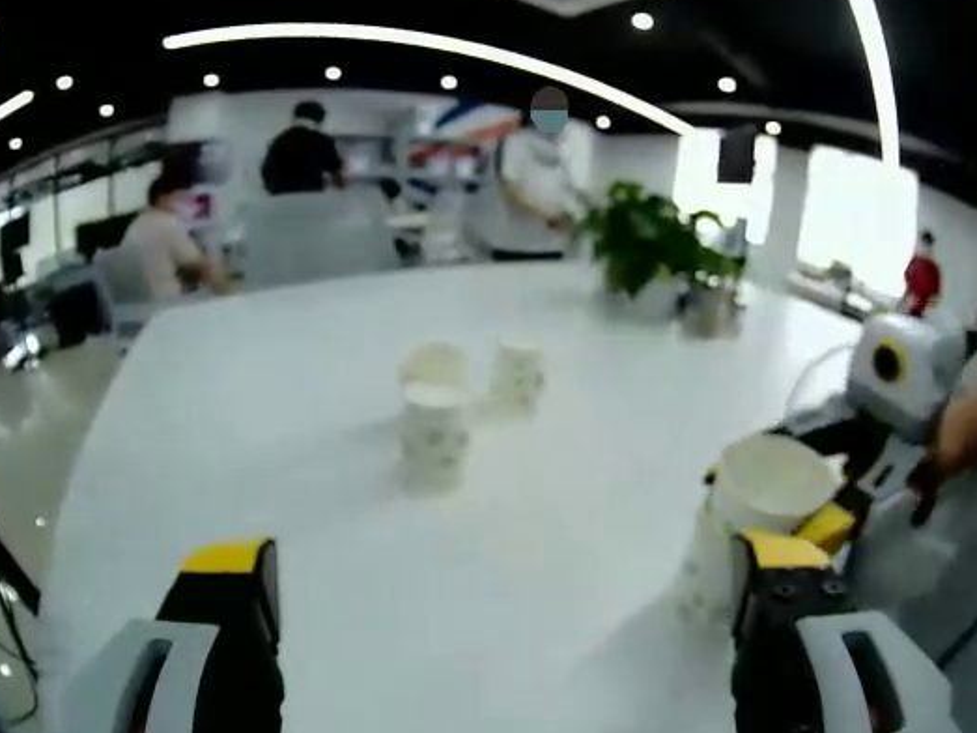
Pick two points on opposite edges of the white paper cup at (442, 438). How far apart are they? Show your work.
Real size: about 5.4 cm
Edge pixels: (402, 438), (467, 438)
Size in pixels = 467 - 402 = 65 px
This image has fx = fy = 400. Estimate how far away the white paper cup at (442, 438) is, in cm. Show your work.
Distance from the camera = focal length * real size / size in pixels = 400 * 5.4 / 65 = 33.2 cm
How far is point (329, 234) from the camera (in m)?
1.045
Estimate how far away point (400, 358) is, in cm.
58.2
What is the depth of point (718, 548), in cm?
17.8
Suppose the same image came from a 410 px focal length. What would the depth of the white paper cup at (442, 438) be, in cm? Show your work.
Distance from the camera = focal length * real size / size in pixels = 410 * 5.4 / 65 = 34.1 cm
